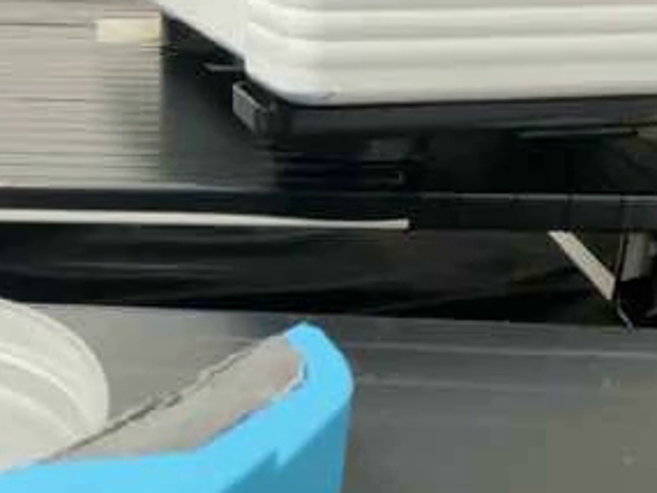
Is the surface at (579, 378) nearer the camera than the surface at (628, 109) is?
Yes.
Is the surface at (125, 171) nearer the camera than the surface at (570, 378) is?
No.
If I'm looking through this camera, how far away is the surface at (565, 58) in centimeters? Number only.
27.4
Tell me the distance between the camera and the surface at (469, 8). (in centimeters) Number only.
26.3
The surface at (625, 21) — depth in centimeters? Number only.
27.4
